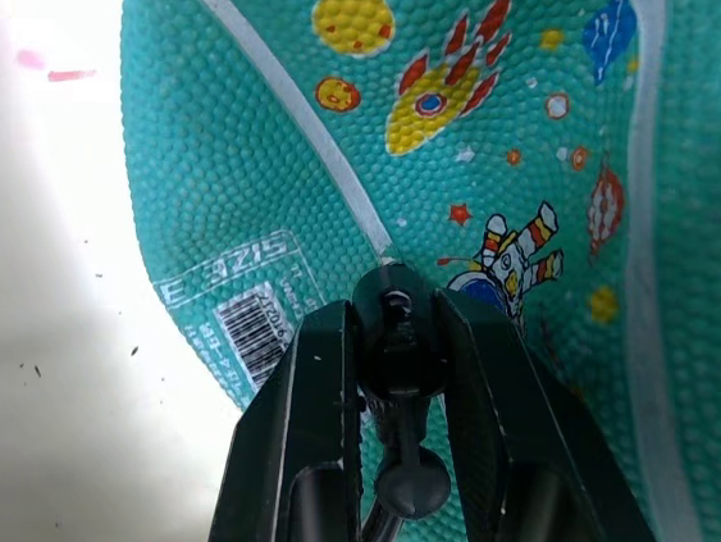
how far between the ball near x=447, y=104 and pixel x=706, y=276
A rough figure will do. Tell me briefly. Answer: Around 5 centimetres.
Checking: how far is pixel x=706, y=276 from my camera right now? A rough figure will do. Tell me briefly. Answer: I'd say 7 centimetres.
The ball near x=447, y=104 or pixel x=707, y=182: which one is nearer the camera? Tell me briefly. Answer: Pixel x=707, y=182 is nearer.
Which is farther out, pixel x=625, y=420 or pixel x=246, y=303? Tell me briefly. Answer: I'd go with pixel x=246, y=303.
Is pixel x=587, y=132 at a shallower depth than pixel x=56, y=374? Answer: yes
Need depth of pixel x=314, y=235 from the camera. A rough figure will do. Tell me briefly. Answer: About 11 centimetres from the camera.
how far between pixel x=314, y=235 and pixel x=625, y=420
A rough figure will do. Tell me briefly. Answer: Estimated: 7 centimetres.
